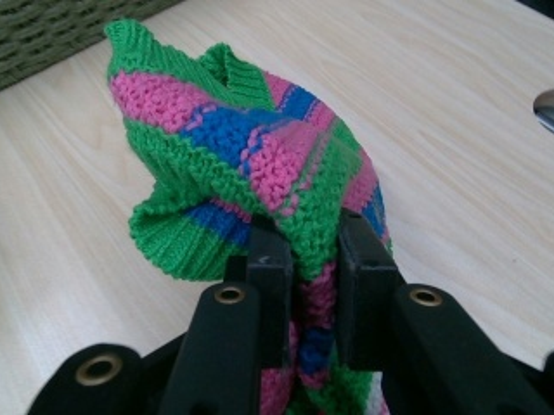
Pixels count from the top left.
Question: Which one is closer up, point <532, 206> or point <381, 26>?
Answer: point <532, 206>

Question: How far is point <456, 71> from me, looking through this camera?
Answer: approx. 30.1 centimetres

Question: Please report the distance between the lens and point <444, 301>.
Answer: approx. 6.7 centimetres

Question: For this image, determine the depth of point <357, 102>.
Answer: approx. 28.8 centimetres

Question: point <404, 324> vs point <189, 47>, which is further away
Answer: point <189, 47>

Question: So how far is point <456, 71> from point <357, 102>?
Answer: approx. 8.7 centimetres

